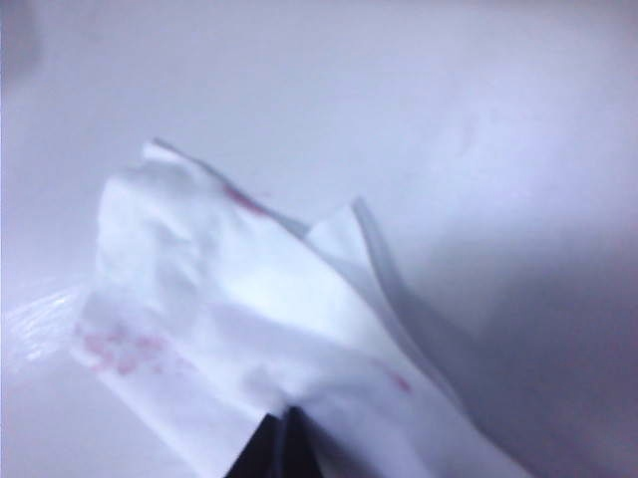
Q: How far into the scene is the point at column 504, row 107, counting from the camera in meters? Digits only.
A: 0.08
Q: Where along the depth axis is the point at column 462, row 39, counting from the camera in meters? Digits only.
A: 0.09
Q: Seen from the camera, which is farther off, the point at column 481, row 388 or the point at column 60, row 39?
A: point at column 60, row 39
